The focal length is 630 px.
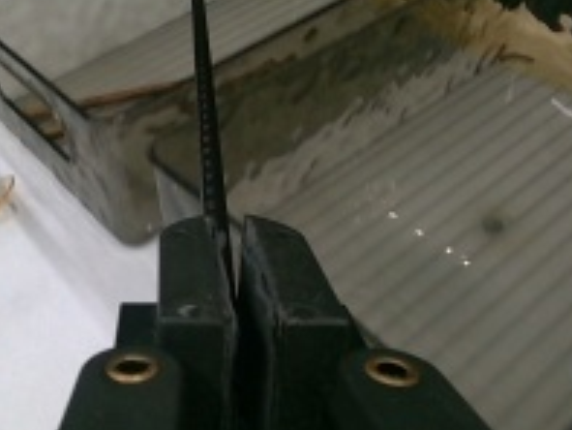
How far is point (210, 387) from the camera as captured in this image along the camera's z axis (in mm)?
74

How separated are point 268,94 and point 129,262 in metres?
0.098

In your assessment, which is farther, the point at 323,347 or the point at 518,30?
the point at 518,30

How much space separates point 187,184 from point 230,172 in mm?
76

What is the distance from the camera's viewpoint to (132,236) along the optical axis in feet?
0.939

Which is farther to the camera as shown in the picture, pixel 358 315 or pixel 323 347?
pixel 358 315

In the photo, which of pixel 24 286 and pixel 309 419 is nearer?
pixel 309 419

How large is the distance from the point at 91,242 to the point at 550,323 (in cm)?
19.8

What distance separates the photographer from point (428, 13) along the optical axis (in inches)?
12.38

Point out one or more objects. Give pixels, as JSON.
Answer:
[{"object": "thin black chopstick", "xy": [207, 114]}]

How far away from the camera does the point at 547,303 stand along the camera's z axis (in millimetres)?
279

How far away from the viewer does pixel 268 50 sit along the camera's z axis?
27.7 cm

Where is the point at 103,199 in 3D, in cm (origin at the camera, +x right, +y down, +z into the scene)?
(-8.3, -0.7, 27.9)

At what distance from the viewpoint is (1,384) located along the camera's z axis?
0.239 meters

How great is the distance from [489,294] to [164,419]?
241 millimetres

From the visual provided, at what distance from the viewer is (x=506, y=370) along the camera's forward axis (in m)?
0.257

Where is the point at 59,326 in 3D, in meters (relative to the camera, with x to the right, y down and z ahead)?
(-0.097, 0.048, 0.260)

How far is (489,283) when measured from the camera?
0.935ft
